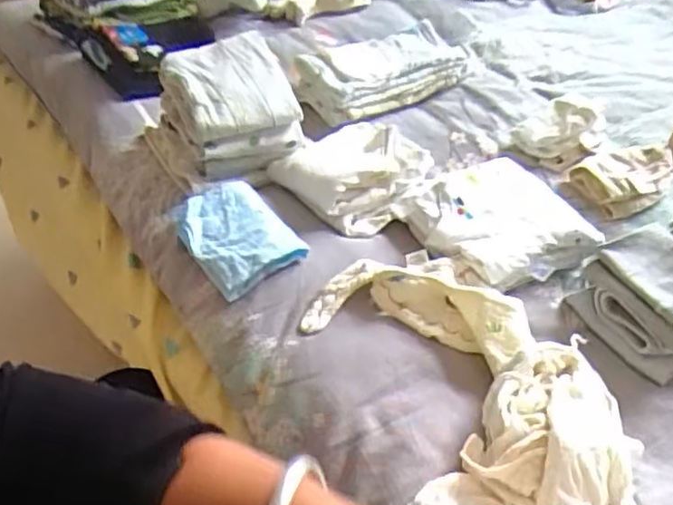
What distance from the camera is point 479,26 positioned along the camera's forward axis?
1047mm

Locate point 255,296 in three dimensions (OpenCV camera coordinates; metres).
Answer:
(-0.073, 0.040, 0.597)

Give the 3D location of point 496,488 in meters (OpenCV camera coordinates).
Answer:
(0.116, 0.170, 0.456)

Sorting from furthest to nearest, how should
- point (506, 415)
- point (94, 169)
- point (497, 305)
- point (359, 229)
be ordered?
point (94, 169) > point (359, 229) > point (497, 305) > point (506, 415)

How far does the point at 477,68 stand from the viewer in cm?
91.6

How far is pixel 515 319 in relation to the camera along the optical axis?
0.544m

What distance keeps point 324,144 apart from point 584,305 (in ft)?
1.114

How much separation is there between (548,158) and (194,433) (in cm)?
58.8

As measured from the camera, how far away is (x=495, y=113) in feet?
2.746

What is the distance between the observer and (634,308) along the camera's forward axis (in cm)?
56.3

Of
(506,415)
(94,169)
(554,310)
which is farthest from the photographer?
(94,169)

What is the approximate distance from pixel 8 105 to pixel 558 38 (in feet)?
3.034

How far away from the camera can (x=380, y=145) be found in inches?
28.21

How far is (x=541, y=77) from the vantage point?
36.39 inches

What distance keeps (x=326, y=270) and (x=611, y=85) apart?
598 millimetres

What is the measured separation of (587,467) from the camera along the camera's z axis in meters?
0.436

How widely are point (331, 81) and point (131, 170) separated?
10.07 inches

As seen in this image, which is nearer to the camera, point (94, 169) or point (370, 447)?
point (370, 447)

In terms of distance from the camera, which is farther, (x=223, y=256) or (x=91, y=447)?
(x=223, y=256)

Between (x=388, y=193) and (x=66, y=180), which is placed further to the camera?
(x=66, y=180)

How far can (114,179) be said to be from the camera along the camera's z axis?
0.733 m

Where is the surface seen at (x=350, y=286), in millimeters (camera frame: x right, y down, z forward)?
(13, 30, 583)

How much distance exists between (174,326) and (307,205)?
18.0cm
